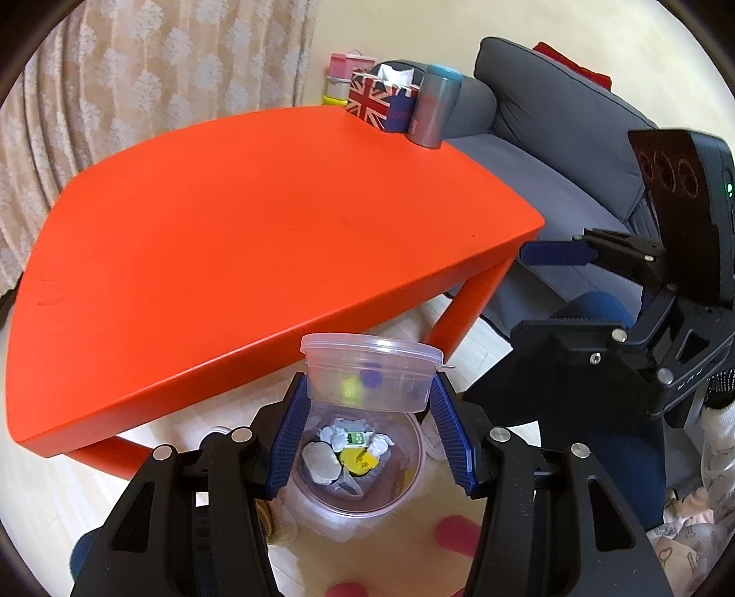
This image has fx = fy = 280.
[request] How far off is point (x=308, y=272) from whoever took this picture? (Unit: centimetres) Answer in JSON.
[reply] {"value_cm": 21.2}
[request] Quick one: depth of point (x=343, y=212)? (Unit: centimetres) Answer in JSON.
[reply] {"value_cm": 26.7}
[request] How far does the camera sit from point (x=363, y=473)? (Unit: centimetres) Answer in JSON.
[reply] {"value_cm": 48.8}
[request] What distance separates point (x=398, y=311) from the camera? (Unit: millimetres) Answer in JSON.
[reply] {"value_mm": 251}
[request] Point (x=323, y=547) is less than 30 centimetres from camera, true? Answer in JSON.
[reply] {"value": false}
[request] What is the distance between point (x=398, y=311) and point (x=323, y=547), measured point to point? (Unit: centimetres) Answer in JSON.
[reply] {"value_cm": 52.2}
